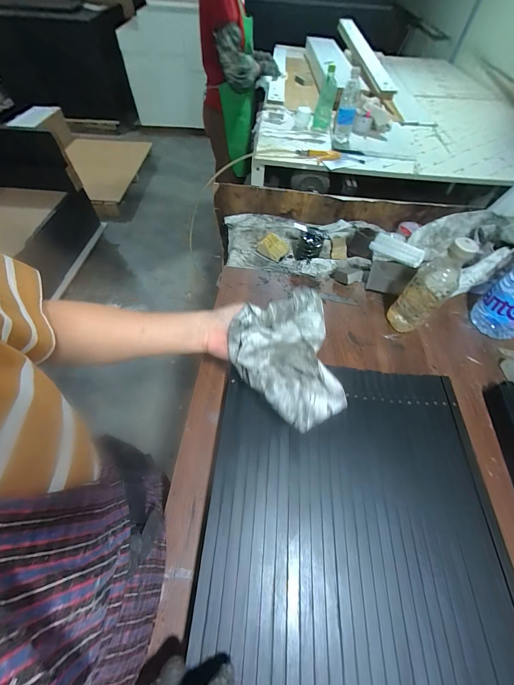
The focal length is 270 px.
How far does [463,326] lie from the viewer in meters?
0.620

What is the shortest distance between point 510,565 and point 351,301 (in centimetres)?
50.4

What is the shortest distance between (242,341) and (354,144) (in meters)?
1.104

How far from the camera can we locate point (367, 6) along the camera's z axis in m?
1.482

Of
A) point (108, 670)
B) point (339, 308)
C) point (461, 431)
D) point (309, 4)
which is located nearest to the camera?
point (108, 670)

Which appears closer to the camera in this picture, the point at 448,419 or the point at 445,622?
the point at 445,622

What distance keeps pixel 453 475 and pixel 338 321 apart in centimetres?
34.1

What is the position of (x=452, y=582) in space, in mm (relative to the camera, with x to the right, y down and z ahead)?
(259, 319, 358)

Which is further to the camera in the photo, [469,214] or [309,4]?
[309,4]

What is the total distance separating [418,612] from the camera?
1.112 feet

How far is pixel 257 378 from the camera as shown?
0.387 metres

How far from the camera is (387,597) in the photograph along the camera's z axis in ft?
1.148

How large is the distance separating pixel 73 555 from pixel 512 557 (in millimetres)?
552

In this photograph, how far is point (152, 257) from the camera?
2080 mm

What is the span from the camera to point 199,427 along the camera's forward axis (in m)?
0.463

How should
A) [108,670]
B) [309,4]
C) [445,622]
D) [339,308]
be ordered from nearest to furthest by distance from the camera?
1. [108,670]
2. [445,622]
3. [339,308]
4. [309,4]

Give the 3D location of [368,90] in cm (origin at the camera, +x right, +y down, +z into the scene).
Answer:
(45.1, -101.5, 108.5)

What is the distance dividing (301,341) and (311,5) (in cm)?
210.4

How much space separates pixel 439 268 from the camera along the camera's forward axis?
482mm

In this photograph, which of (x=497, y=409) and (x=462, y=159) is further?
(x=462, y=159)

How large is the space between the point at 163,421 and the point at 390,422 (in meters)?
1.217

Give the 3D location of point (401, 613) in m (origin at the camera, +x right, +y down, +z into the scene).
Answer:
(0.182, 0.340, 0.338)

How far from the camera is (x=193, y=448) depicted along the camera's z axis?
44.4 cm
